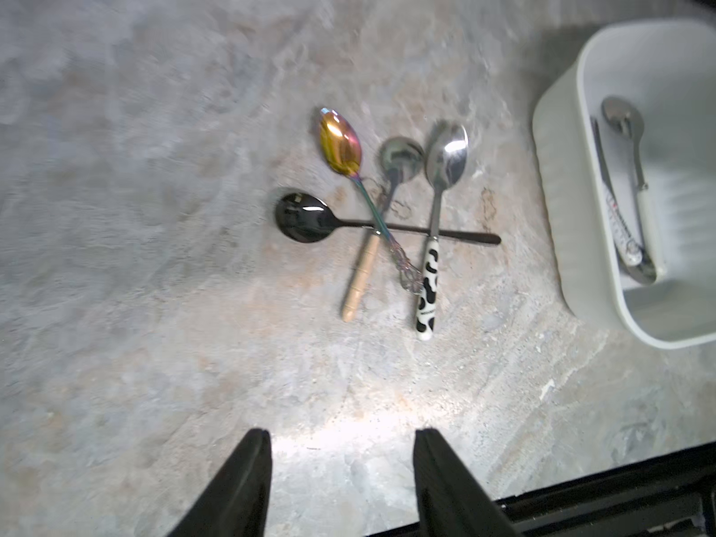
distance from camera to the surface at (331, 225) = 264 millimetres
the cow-patterned handle @ (429, 287) z distance from camera = 275 millimetres
real distance the cow-patterned handle @ (429, 287) to the wooden-handled spoon @ (400, 155) = 119 millimetres
the gold rainbow spoon @ (339, 141) depth from viewpoint = 263 millimetres
Euclidean the surface at (633, 224)–the surface at (419, 102) = 250 millimetres
distance camera to the wooden-handled spoon @ (400, 155) = 288 millimetres
depth at the black spoon @ (304, 218) = 257 millimetres
dist the black spoon @ (304, 218) to the gold rainbow spoon @ (339, 141) = 70 millimetres
